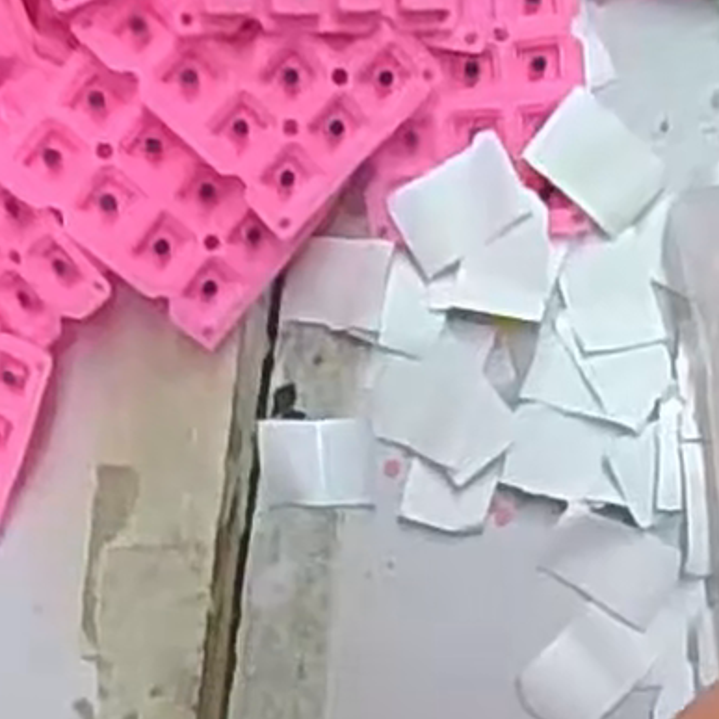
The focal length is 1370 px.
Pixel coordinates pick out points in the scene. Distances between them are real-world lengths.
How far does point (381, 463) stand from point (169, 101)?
3.67 inches

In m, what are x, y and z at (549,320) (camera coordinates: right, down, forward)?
(0.043, -0.009, 0.310)

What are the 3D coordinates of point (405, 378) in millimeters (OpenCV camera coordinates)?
(11, 4, 319)

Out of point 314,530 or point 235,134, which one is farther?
point 314,530

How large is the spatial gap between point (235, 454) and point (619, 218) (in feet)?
0.337

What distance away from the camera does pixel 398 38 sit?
298 mm

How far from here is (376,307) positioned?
0.321 m

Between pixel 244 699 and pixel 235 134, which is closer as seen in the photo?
pixel 235 134

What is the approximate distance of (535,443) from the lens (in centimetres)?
30.5

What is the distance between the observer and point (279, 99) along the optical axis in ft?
0.967

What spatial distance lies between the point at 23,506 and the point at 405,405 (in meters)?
0.091

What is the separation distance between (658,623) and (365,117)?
0.421 ft

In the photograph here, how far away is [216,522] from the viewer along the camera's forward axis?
315 millimetres

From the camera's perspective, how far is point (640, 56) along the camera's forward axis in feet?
1.041

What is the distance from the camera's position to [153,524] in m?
0.318

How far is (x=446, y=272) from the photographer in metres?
0.314

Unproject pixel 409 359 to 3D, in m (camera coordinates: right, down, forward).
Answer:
(0.012, 0.000, 0.319)

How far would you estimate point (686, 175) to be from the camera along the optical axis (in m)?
0.311

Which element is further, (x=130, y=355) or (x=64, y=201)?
(x=130, y=355)

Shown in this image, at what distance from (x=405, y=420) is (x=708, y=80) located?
0.341 feet

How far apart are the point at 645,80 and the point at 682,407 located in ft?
0.250
